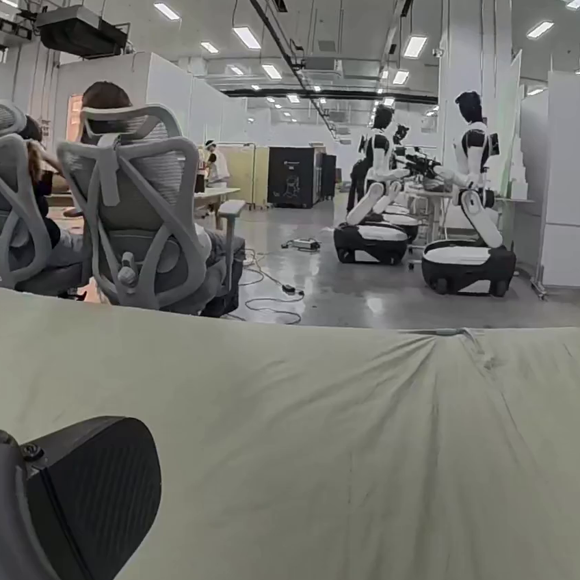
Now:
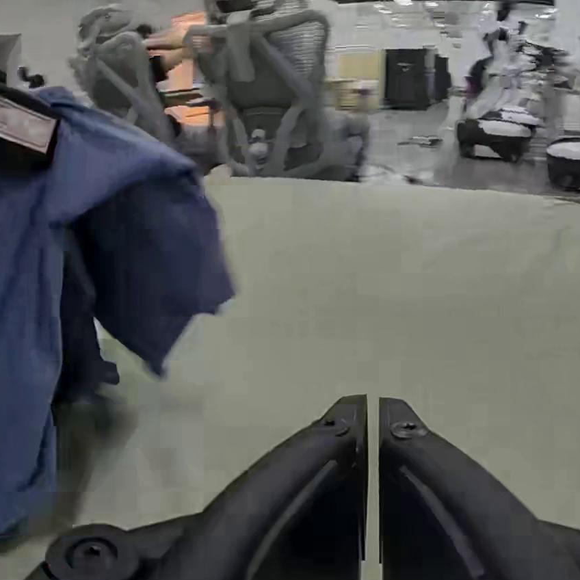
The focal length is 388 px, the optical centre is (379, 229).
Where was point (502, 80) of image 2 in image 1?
[381, 185]
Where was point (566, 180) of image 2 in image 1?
[441, 283]
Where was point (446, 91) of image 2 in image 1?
[333, 188]
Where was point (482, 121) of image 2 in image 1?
[360, 226]
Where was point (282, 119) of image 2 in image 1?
[150, 242]
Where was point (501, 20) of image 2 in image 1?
[380, 128]
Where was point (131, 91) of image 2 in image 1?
[12, 194]
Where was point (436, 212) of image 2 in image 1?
[288, 355]
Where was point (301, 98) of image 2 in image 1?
[168, 224]
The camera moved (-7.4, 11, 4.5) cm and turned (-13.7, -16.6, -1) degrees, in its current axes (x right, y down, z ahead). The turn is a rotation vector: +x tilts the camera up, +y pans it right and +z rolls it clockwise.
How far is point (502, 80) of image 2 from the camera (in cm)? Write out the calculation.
In image 1: (381, 185)
Lens distortion: too large to triangulate
Depth ≈ 327.8 cm
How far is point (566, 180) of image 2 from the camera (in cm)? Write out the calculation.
In image 1: (441, 283)
Lens distortion: too large to triangulate
Depth ≈ 254.4 cm
